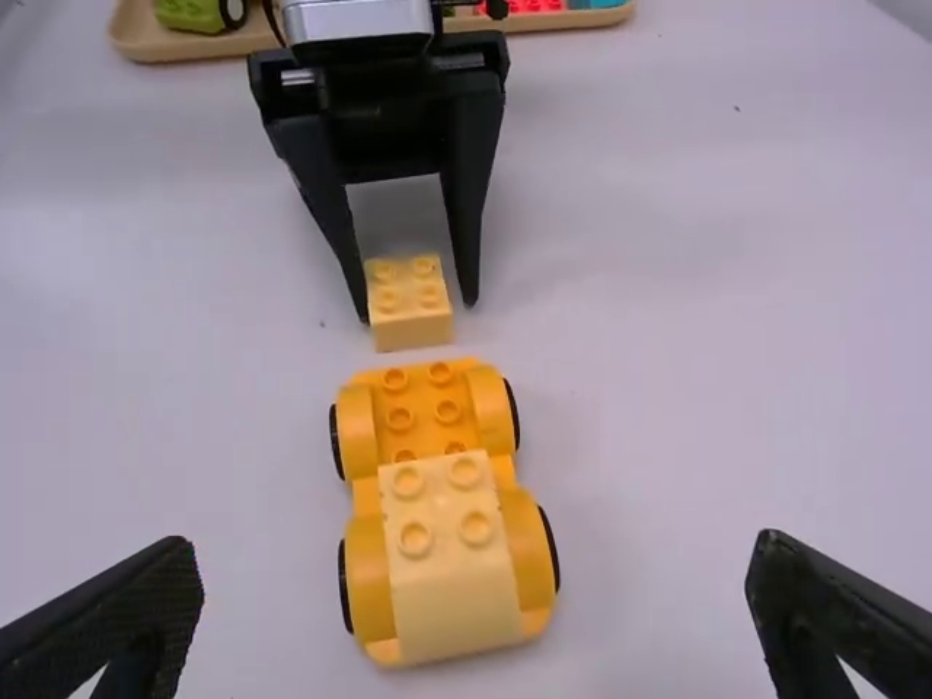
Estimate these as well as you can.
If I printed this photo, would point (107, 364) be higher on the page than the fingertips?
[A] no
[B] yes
B
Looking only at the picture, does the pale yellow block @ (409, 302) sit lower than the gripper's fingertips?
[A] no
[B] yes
A
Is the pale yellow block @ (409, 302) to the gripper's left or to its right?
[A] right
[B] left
B
